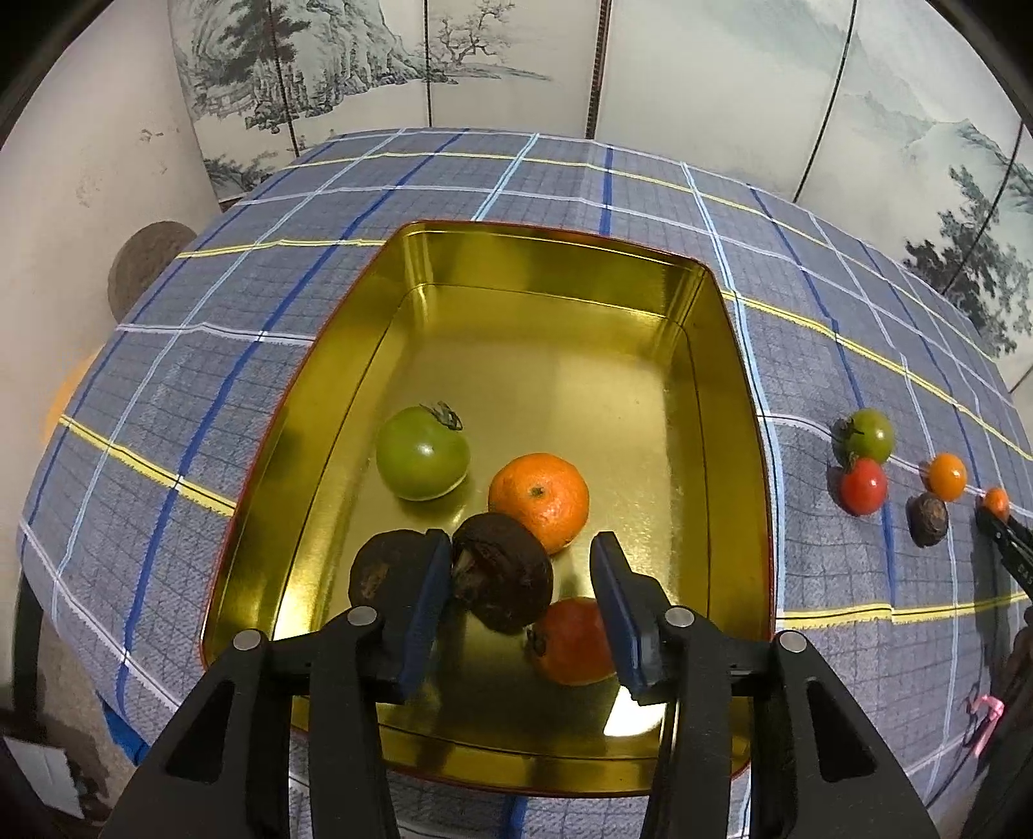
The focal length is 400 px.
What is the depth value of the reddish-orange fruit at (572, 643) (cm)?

Around 11.2 cm.

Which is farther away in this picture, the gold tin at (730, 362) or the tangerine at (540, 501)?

The gold tin is further away.

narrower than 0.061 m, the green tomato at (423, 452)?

Yes.

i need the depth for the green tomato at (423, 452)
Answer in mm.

142 mm or so.

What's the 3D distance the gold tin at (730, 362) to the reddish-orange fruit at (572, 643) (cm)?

Approximately 13.3 cm.

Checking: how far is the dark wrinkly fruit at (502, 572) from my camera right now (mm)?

About 116 mm from the camera.

